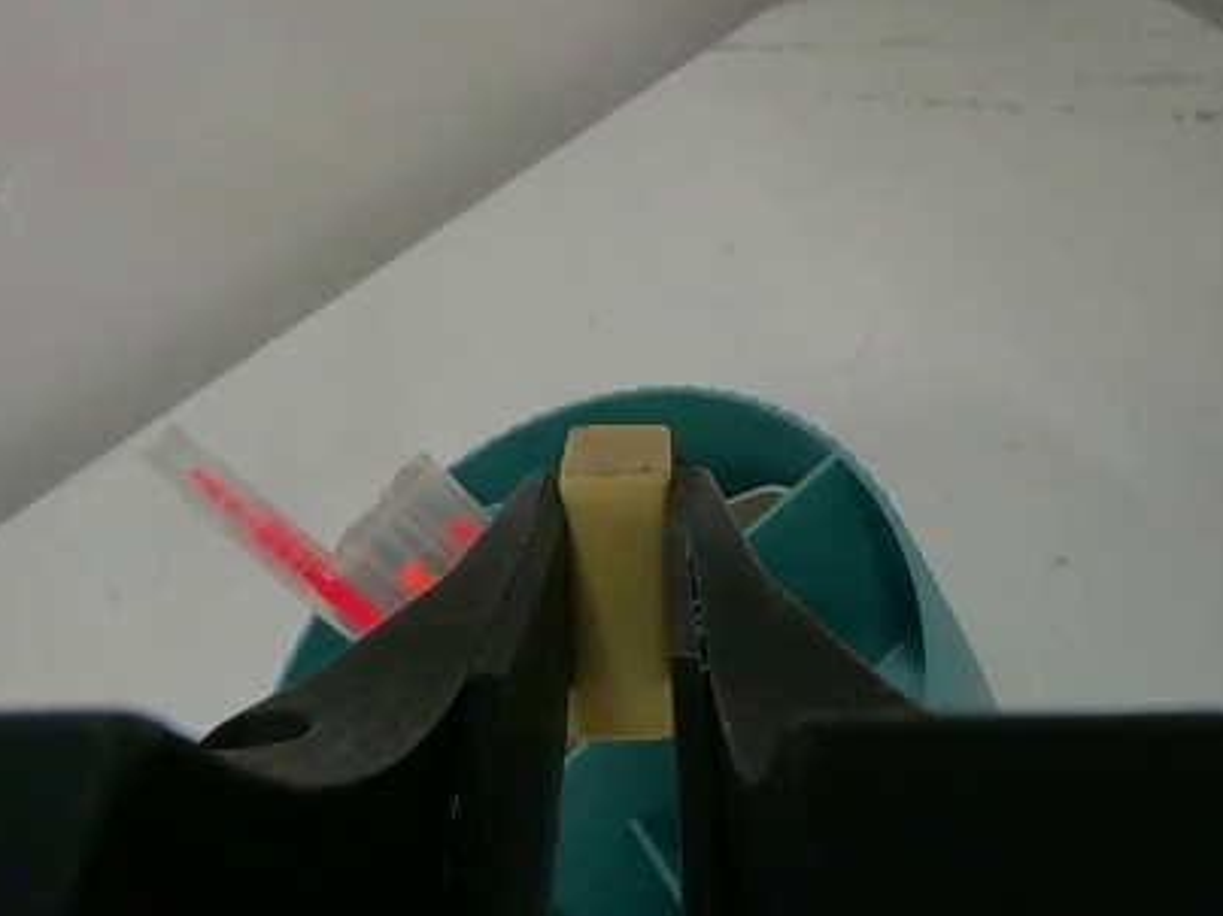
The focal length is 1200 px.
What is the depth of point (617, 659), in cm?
13.4
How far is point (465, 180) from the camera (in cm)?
55.9
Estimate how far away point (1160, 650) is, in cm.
28.0
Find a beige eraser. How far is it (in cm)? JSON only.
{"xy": [617, 468], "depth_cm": 13.6}
